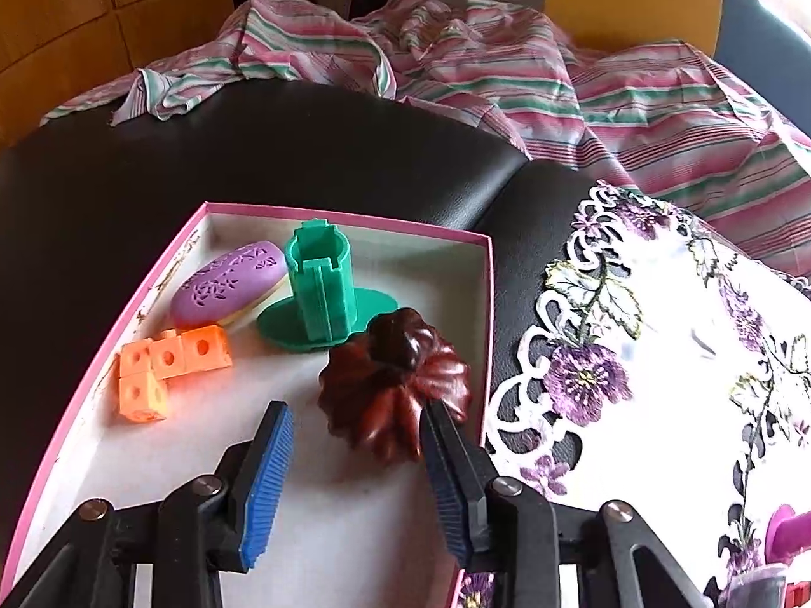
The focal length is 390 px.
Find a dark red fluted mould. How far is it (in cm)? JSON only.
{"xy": [396, 384], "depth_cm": 14.1}
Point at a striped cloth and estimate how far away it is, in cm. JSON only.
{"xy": [492, 54], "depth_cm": 46.7}
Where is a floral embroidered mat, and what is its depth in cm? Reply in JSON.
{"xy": [682, 340], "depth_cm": 19.9}
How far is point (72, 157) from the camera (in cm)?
41.5
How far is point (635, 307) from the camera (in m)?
0.216
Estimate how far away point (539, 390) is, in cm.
18.6
